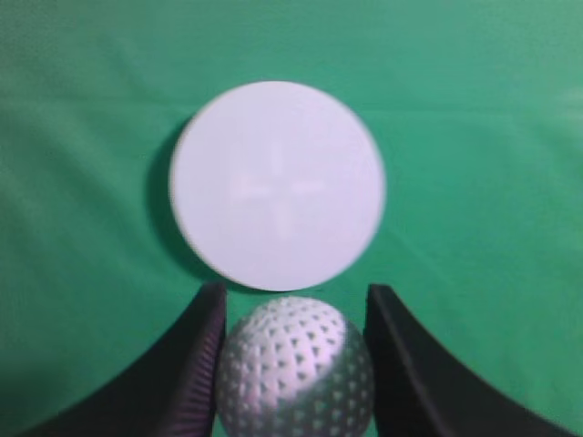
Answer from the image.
Operator: Answer down or up: on screen, which way is the ball at <294, 377> from the white round plate at <278, 173>?
Robot: down
Operator: Which is true of the ball at <294, 377> compared with the white round plate at <278, 173>: it is farther from the camera, or it is closer to the camera?
Robot: closer
Operator: Does the white round plate at <278, 173> measure under 0.2 meters across?
Robot: yep
